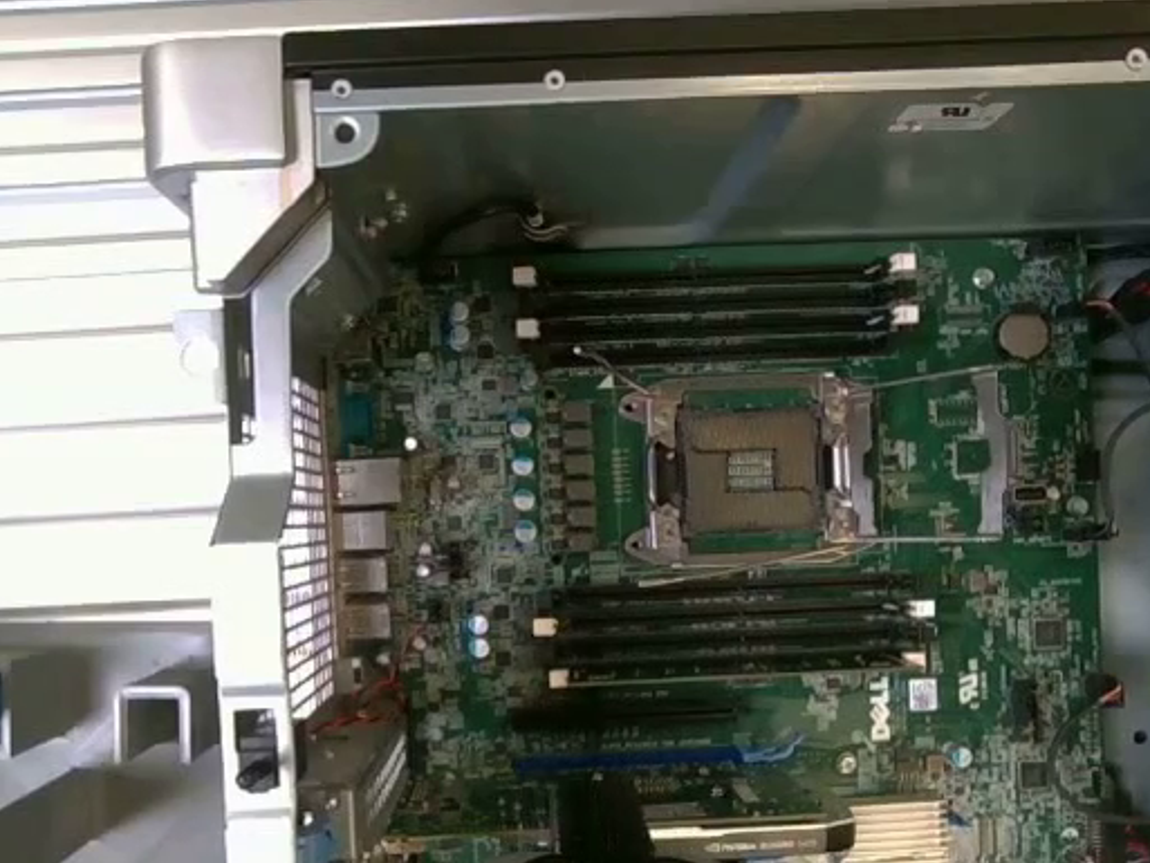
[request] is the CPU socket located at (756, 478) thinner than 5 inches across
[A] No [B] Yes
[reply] [B]
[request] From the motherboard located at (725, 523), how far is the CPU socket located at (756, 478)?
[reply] 0.9 inches
